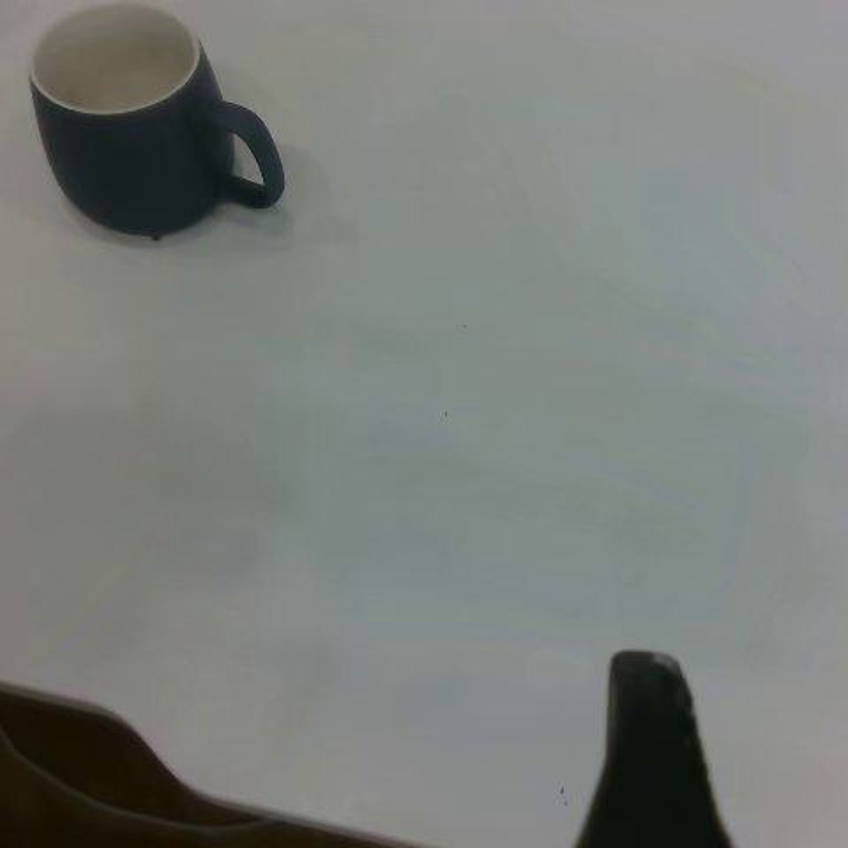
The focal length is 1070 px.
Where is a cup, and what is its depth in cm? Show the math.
Position in the image: (136, 126)
Edge pixels: (43, 147), (221, 95)
Apparent span = √((221 - 43)² + (147 - 95)²) = 185 px
Real span ≈ 9.3 cm
Depth = focal length · real span / apparent span = 1070 · 9.3 / 185 = 53.8 cm
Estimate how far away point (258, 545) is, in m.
0.495
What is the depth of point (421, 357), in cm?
54.7
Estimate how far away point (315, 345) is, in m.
0.549
